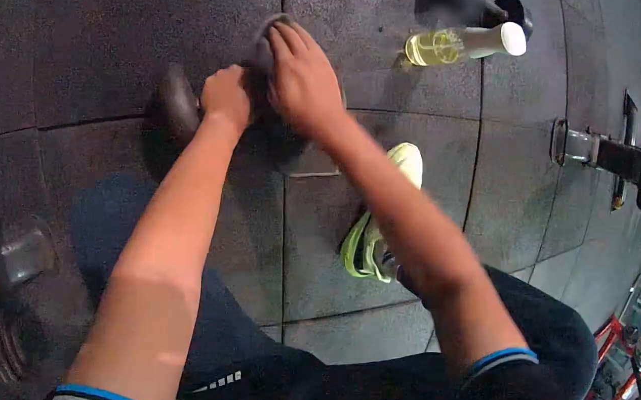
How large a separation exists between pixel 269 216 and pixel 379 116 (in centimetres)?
30.6

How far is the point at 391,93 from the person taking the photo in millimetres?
614

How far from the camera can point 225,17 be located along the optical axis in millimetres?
468

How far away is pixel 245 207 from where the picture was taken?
60.4cm

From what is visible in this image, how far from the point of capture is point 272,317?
0.696m

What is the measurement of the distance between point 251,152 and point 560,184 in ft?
3.508

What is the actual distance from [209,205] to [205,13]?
0.367 m

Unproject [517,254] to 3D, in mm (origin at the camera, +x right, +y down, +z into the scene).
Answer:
(704, 181, 932)

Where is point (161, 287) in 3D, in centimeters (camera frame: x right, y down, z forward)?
(-12.0, 6.8, 21.2)

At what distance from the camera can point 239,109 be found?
1.388 feet

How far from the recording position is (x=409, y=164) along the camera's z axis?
612mm

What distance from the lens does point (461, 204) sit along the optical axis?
766 millimetres

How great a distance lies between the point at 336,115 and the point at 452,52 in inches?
14.06

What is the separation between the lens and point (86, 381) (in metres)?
0.140

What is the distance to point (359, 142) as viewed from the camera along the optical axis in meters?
0.361

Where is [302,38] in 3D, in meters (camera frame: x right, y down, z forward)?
(-0.017, -0.213, 0.375)
